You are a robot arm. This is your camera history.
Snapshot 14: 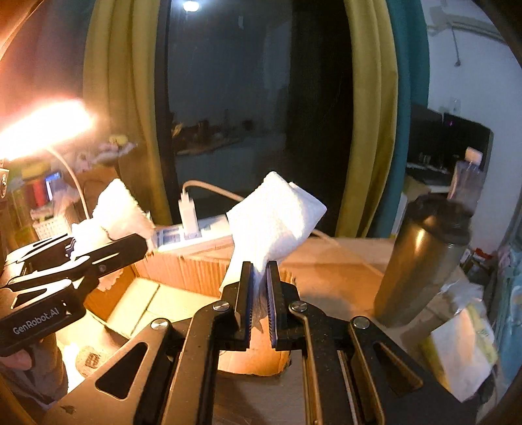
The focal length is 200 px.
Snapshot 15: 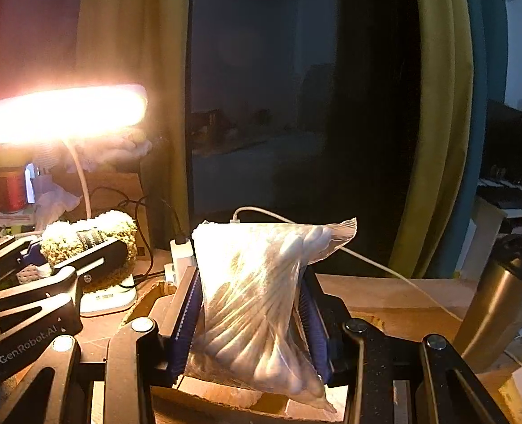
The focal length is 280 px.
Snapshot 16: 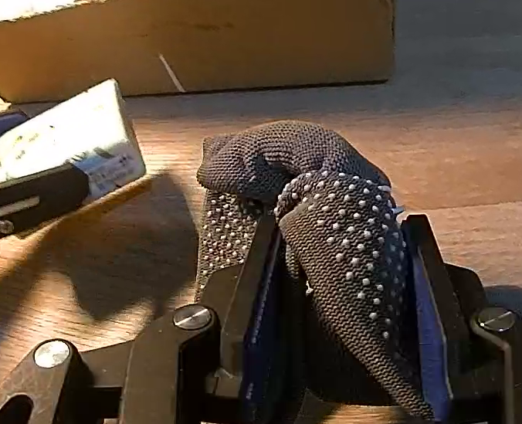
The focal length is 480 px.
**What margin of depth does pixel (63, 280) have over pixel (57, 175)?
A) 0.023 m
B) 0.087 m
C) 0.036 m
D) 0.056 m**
C

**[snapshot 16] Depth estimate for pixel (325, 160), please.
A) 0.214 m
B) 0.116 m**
B

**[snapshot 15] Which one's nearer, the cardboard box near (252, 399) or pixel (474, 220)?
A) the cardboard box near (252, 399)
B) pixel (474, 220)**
A

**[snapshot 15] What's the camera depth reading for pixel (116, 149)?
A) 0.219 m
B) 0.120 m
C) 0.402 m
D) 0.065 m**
C

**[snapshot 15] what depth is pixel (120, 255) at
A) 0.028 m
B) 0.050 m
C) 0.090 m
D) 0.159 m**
D

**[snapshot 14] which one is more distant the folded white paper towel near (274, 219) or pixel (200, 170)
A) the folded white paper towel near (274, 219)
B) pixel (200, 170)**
B

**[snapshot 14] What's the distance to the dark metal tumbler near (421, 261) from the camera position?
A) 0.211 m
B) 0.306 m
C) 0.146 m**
C

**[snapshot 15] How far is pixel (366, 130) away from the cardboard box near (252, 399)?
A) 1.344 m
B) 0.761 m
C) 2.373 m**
B

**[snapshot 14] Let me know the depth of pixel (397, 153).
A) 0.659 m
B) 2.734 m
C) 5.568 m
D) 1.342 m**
A

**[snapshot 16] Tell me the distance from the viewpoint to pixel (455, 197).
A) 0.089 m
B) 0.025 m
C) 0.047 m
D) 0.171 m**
D

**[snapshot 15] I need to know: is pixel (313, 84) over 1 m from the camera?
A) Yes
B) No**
B

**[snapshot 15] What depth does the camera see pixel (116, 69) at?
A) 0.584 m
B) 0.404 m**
B

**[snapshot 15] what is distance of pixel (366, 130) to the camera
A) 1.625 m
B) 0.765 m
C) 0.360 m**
B

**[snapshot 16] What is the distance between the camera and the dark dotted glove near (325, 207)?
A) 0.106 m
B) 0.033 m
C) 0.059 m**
A

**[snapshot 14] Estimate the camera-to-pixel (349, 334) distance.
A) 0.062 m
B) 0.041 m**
A

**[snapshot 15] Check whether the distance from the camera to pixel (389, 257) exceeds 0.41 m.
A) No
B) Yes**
B

